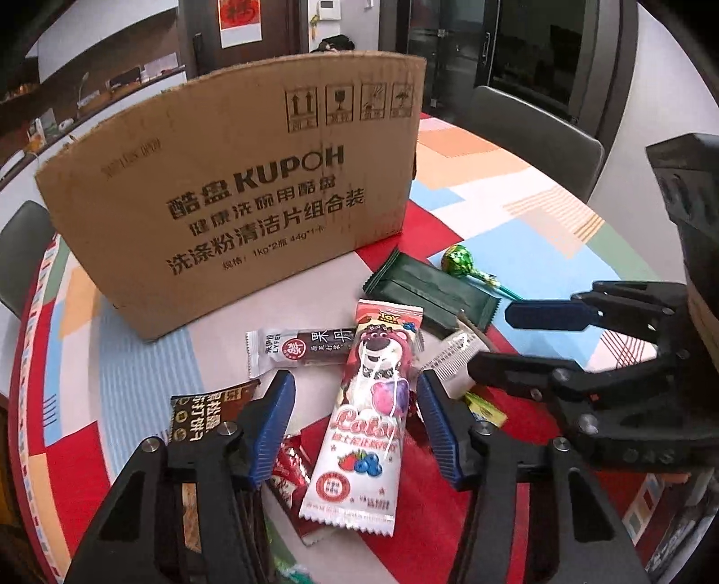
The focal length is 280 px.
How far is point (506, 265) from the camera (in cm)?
22.1
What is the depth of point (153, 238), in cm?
11.7
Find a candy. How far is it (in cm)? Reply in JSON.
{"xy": [353, 489], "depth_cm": 9.6}
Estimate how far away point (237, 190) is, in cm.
12.8
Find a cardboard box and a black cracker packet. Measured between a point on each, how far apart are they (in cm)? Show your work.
Cardboard box: at (243, 177), depth ≈ 12.5 cm
Black cracker packet: at (403, 280), depth ≈ 19.5 cm
Gap in the image plane ≈ 10.5 cm
Depth gap = 19.5 - 12.5 = 7.0 cm
Total distance = sqrt(gap in the image plane^2 + depth gap^2) = sqrt(10.5^2 + 7.0^2) = 12.6 cm
